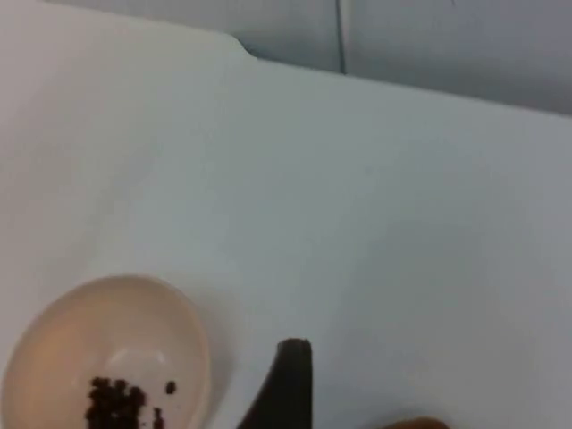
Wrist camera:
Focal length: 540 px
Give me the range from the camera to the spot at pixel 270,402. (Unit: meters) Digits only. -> 0.09
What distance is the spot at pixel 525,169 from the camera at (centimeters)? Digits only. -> 49
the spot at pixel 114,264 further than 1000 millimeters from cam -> no
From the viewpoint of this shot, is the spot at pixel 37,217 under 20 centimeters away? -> no
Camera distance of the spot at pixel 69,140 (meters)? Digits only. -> 0.58
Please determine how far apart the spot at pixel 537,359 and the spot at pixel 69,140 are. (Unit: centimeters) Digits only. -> 49
